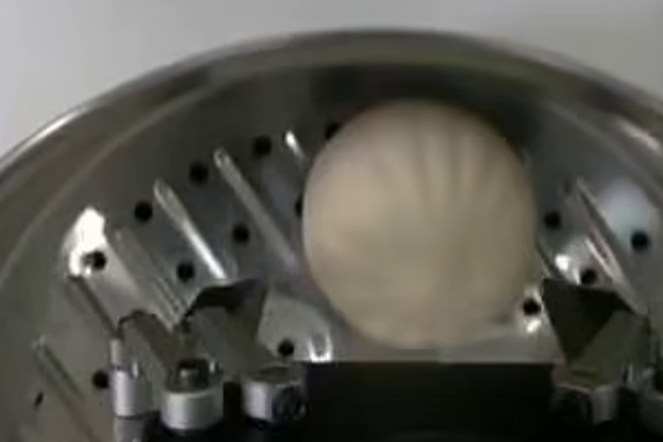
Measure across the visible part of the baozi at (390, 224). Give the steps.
Actual size ≈ 7.3 cm
Edge pixels: (301, 224), (538, 224)
Size in the image = 538 − 301 = 237 px
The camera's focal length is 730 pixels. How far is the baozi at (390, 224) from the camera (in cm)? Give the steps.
Depth = focal length × actual size ÷ size in the image = 730 × 7.3 ÷ 237 = 22.5 cm
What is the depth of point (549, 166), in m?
0.253
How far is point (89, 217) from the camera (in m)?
0.243
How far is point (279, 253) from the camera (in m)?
0.249
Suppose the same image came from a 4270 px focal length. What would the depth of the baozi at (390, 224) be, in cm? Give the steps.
Depth = focal length × actual size ÷ size in the image = 4270 × 7.3 ÷ 237 = 131.5 cm
